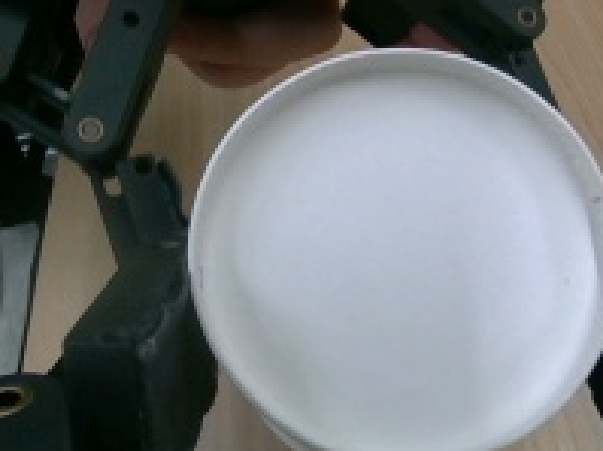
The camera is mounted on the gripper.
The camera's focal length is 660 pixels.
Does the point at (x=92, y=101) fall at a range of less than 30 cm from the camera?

Yes.

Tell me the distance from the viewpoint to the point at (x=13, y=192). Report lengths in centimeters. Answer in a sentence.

From the lens, the point at (x=13, y=192) is about 38 cm away.

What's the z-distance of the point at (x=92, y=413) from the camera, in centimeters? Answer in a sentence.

Relative to the camera, the point at (x=92, y=413) sits at a depth of 7 cm.

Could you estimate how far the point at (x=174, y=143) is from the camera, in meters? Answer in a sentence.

From the lens, the point at (x=174, y=143) is about 0.34 m away.

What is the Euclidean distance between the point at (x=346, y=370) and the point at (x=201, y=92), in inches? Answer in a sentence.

The Euclidean distance from the point at (x=346, y=370) to the point at (x=201, y=92) measures 11 in.

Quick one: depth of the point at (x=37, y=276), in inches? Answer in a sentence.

The point at (x=37, y=276) lies at roughly 12 in from the camera.

